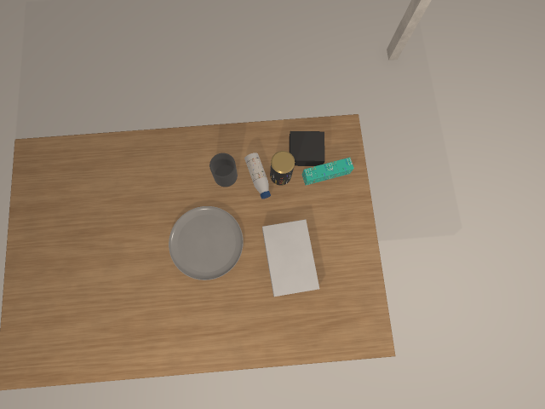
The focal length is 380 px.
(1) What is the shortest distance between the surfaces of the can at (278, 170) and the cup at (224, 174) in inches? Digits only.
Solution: 3.9
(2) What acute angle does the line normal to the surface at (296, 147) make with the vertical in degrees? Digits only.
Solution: 0
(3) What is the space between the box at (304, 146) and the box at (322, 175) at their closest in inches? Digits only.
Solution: 0.3
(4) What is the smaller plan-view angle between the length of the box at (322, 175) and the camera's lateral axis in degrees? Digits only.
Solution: 16
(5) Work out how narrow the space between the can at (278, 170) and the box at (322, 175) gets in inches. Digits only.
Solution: 1.2
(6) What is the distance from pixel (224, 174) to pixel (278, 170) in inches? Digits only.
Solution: 7.9
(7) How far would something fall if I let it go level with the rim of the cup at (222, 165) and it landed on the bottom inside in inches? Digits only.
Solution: 3.6
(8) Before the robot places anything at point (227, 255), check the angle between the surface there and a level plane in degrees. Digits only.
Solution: 1
